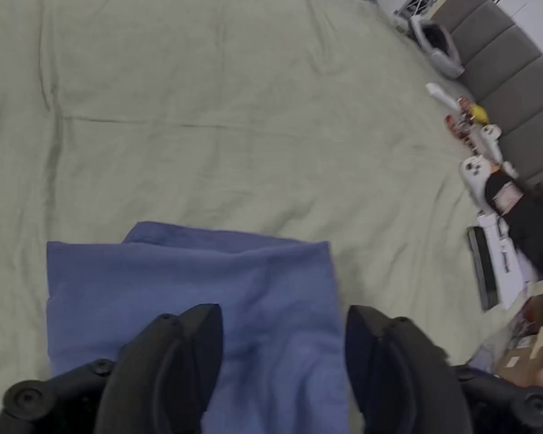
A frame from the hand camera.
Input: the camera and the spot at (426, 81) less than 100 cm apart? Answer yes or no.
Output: Yes.
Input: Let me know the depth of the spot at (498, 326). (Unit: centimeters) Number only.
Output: 33.2
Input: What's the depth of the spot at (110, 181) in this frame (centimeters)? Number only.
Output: 20.1
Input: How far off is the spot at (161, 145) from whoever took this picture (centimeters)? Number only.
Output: 23.1
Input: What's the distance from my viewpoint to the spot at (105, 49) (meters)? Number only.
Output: 0.240
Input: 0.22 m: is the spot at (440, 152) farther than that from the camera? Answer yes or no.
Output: Yes.
